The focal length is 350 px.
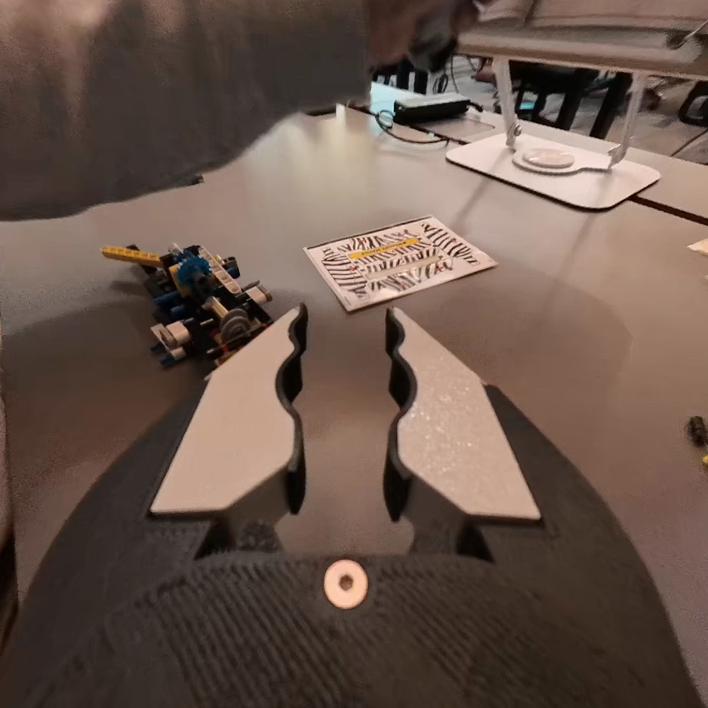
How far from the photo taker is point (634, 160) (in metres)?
0.47

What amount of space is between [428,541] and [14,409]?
0.27 metres

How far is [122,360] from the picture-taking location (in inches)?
9.51

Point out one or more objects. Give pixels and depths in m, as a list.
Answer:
- thin yellow beam (130, 253): 0.282 m
- blue gear (192, 270): 0.216 m
- grey table (564, 352): 0.241 m

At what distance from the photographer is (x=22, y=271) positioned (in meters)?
0.31

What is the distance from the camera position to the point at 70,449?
197mm

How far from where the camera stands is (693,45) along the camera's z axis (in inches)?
10.57

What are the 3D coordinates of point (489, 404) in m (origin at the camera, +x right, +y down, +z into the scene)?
(0.033, 0.012, 0.087)

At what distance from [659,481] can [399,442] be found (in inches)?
7.25

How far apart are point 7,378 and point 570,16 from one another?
0.52 m

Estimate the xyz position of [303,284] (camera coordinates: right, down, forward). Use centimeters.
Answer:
(-4.2, -6.0, 29.7)

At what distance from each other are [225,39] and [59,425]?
0.785ft

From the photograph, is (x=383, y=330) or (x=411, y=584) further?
(x=383, y=330)

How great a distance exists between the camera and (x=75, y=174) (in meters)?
0.22

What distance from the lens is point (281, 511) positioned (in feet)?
0.25

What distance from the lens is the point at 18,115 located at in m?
0.19

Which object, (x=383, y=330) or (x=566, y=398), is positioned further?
(x=383, y=330)
